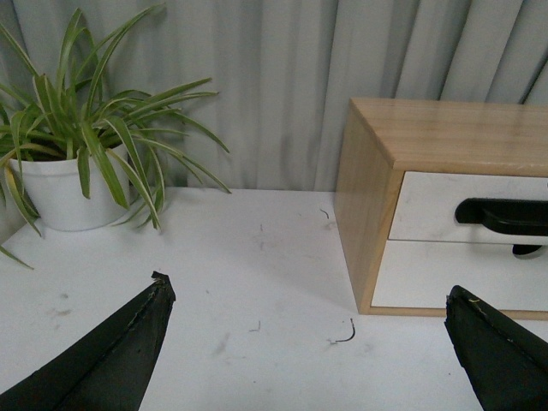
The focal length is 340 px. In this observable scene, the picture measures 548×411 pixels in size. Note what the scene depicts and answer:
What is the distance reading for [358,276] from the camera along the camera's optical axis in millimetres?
434

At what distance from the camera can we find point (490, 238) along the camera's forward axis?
14.07 inches

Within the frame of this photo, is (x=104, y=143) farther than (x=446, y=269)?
Yes

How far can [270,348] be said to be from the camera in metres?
0.379

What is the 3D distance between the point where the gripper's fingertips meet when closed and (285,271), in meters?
0.396

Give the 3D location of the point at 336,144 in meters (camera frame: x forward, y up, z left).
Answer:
(0.631, 0.122, -0.117)

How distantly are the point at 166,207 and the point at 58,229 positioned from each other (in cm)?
17.5

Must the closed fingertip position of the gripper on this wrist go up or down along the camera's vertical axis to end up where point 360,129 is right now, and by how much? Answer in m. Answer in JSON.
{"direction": "up", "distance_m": 0.130}

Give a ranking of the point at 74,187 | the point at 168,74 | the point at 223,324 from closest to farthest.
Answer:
the point at 223,324 → the point at 74,187 → the point at 168,74

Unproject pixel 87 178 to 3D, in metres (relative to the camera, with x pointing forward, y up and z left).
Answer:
(0.402, 0.038, 0.220)

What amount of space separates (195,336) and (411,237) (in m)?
0.263

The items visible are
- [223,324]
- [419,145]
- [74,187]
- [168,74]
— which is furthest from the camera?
[168,74]

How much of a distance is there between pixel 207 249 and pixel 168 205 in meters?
0.162

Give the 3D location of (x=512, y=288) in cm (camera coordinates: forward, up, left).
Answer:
(39.3, -9.0, -27.7)

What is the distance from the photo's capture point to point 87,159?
17.28 inches

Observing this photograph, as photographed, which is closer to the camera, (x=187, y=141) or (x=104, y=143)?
(x=104, y=143)

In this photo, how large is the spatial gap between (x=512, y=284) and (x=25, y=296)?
0.594 metres

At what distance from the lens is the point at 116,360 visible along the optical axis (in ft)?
0.236

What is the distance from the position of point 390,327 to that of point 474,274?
11.3 centimetres

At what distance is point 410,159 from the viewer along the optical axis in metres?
0.316

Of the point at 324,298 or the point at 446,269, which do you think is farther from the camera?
the point at 324,298

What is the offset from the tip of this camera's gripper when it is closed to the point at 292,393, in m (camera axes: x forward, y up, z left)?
(0.232, -0.158, -0.009)

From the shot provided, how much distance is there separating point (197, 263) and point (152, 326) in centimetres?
42.4

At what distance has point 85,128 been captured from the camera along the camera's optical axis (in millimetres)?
468

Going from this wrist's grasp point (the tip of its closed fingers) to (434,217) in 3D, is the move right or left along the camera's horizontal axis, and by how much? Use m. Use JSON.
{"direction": "right", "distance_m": 0.154}

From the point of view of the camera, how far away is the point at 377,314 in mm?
424

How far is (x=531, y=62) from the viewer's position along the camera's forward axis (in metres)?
0.534
